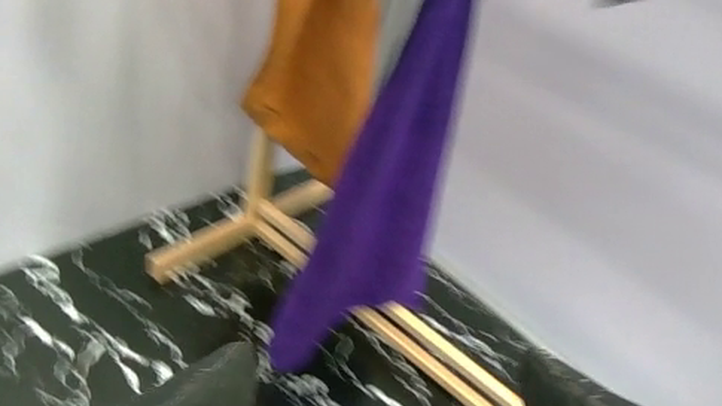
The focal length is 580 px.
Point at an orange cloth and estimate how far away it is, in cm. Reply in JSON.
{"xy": [308, 98], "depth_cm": 52.9}
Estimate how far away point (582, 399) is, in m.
0.109
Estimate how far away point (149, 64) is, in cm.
52.0
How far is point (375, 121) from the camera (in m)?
0.429
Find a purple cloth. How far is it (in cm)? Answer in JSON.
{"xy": [365, 262], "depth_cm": 50.8}
